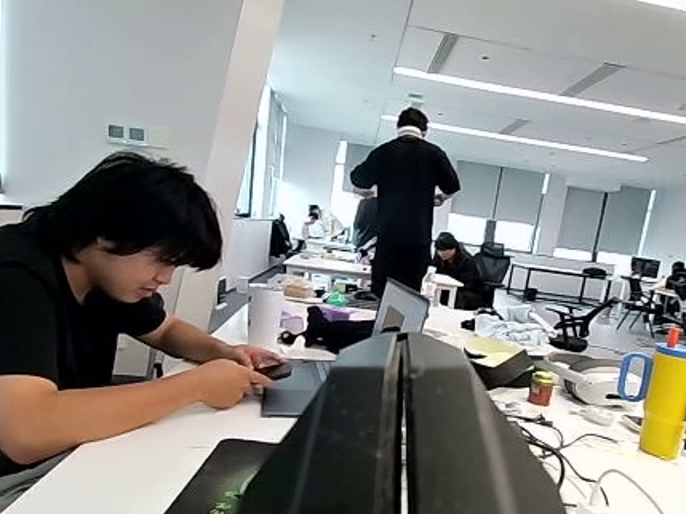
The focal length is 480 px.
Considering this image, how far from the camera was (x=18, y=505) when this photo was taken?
0.56m

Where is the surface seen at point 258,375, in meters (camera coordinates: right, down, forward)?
(-0.165, 0.233, 0.950)

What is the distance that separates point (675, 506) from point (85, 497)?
31.75 inches

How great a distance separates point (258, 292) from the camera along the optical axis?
1.25 meters

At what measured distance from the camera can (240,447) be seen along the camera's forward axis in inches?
28.65

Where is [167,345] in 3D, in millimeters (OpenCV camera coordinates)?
(-398, 204, 1142)

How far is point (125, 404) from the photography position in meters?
0.75

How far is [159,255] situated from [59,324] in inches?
7.25

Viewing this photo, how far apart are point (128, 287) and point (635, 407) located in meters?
1.12

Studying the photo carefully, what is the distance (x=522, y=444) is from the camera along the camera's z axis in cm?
6.2

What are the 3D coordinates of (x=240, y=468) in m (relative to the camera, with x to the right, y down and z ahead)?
(-0.143, 0.295, 0.667)

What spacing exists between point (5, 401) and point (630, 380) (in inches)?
41.17

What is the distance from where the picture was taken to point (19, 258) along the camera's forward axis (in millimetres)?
823

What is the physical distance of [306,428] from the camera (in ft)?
0.22

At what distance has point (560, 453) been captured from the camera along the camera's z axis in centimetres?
78.9

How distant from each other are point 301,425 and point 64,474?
699 mm

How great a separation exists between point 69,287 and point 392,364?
941mm

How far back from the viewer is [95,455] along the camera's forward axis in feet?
2.22
